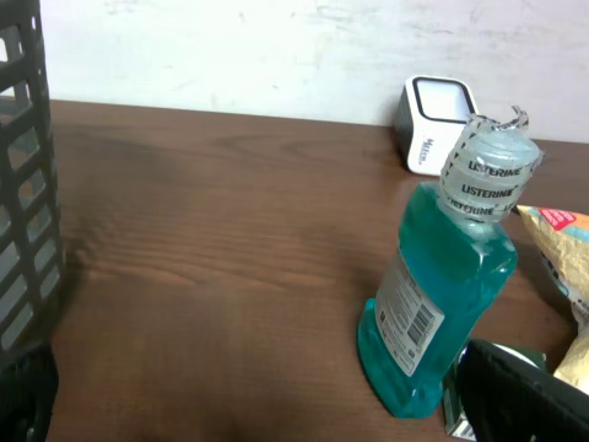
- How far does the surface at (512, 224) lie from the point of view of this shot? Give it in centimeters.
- About 45 cm.
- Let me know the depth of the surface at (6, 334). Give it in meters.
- About 0.20 m.
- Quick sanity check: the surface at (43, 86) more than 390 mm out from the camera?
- Nope.
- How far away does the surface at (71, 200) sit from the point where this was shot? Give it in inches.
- About 15 in.
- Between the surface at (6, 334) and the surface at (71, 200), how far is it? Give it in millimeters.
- About 204 mm.
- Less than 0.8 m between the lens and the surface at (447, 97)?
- Yep.
